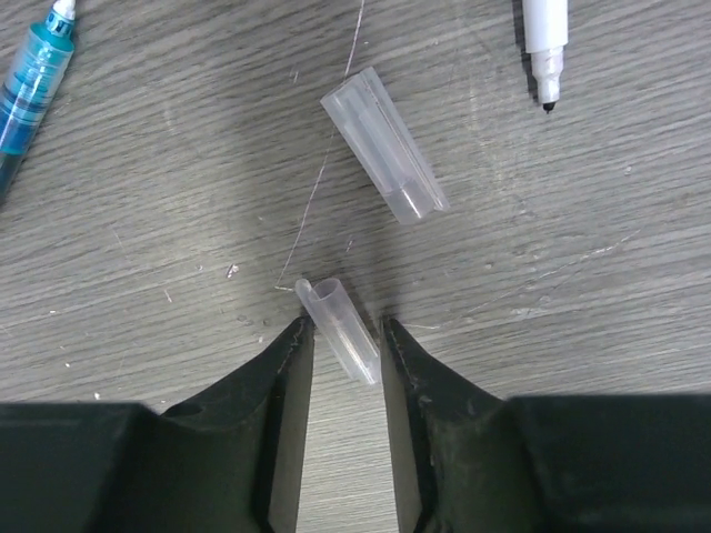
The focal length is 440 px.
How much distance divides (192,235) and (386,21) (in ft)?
0.266

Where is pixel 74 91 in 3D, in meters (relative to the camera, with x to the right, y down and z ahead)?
(-0.072, -0.047, 0.113)

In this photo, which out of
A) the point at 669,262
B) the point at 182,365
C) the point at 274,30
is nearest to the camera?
the point at 274,30

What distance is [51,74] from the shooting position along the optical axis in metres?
0.106

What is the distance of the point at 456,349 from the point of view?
15.4 cm

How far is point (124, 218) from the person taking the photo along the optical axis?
131 millimetres

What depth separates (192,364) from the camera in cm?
16.2

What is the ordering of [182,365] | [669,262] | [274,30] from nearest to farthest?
[274,30]
[669,262]
[182,365]

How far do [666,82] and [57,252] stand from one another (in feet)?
0.592

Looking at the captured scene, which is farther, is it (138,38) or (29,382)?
(29,382)

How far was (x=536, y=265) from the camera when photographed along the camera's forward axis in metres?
0.136

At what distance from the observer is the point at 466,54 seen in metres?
0.106

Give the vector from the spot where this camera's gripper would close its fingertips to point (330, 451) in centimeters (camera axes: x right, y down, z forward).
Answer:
(-0.6, 5.9, 3.6)

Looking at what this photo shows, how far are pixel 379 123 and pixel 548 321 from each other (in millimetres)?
89

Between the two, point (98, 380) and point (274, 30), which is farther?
point (98, 380)

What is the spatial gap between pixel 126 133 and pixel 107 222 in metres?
0.030

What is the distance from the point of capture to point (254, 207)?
12.9cm

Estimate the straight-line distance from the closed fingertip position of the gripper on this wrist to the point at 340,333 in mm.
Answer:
4

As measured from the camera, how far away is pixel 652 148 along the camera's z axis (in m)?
0.116

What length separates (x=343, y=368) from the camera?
0.158m

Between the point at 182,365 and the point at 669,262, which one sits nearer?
the point at 669,262

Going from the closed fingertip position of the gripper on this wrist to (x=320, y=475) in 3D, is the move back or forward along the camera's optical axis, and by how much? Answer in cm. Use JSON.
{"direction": "forward", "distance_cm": 4.5}

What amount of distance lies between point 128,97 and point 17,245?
0.215ft

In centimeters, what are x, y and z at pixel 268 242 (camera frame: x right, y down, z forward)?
(-2.5, -0.9, 13.4)

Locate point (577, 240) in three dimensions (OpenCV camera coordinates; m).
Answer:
(0.069, -0.009, 0.131)

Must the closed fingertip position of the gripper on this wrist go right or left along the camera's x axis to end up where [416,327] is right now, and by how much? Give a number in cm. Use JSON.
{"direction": "right", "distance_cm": 2.5}

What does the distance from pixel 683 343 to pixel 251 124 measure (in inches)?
6.30
